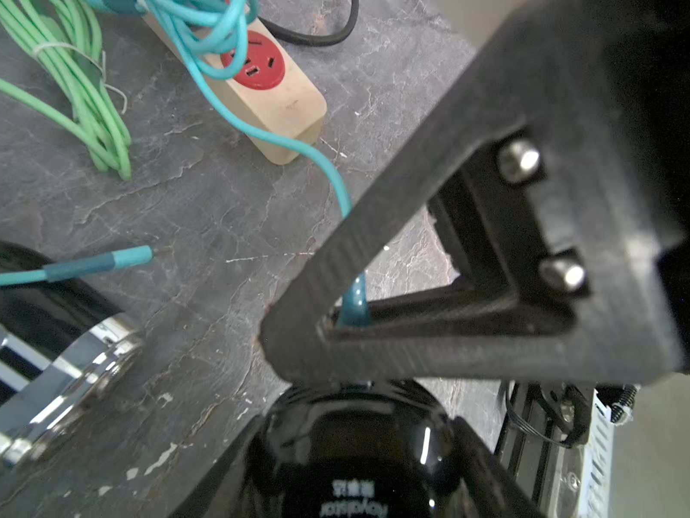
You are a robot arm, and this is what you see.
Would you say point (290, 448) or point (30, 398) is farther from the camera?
Point (30, 398)

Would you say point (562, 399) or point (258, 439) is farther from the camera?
Point (562, 399)

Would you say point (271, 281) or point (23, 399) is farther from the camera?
Point (271, 281)

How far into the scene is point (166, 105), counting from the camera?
Around 18.1 cm

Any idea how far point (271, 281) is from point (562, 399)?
Around 26.6 cm

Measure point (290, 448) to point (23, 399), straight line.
Around 9.2 cm

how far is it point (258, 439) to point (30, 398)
Around 8.0 cm

